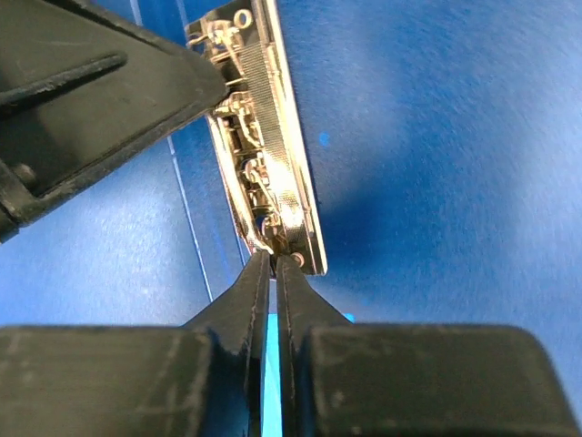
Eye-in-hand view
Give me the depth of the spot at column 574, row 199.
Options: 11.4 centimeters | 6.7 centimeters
11.4 centimeters
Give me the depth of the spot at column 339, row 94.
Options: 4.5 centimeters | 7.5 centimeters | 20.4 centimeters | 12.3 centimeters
12.3 centimeters
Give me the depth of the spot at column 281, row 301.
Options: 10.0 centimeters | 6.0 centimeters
10.0 centimeters
